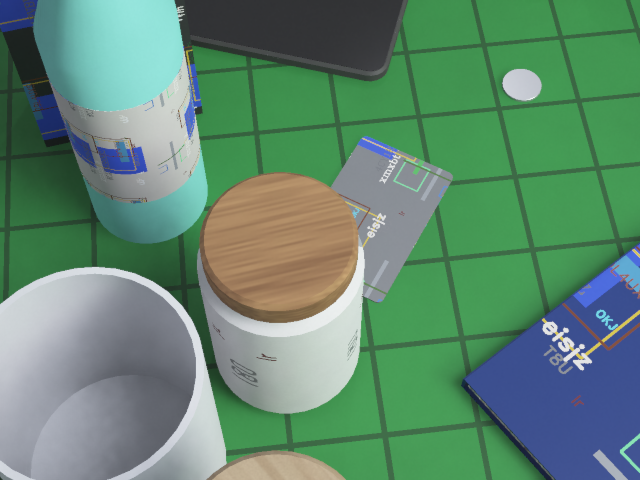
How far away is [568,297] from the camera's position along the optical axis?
55.7 cm

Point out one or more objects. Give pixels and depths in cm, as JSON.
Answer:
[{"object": "card", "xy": [388, 207], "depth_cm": 59.2}, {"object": "jar", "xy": [282, 290], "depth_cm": 44.5}]

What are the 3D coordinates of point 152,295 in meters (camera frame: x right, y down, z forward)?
(-0.067, 0.022, 0.455)

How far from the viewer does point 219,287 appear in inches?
17.63

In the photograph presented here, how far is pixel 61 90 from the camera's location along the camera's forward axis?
48.3 cm

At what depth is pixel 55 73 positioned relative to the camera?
0.473 metres

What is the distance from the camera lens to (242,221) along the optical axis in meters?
0.460

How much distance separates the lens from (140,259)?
22.80 inches

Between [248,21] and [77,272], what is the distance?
0.240m

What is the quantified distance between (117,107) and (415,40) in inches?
8.81

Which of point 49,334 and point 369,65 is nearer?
point 49,334

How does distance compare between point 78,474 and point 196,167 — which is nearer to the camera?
point 78,474

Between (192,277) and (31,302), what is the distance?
128mm

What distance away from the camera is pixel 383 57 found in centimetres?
63.1

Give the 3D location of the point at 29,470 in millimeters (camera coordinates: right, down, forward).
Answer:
(-132, 104, 518)

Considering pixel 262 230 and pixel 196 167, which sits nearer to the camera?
pixel 262 230

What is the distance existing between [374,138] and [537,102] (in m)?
0.093

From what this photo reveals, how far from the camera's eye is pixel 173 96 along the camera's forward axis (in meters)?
0.498
